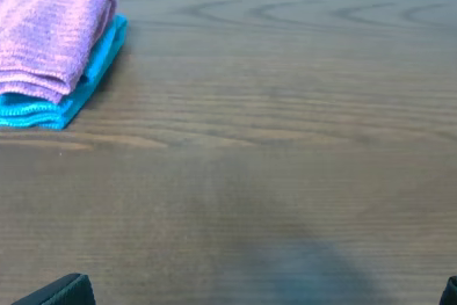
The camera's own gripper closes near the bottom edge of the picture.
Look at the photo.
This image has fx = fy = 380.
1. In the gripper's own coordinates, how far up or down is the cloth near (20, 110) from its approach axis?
You'd move 0.026 m down.
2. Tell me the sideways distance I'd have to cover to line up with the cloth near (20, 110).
I'd say 0.201 m to the left.
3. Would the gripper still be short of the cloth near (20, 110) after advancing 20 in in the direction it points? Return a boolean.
False
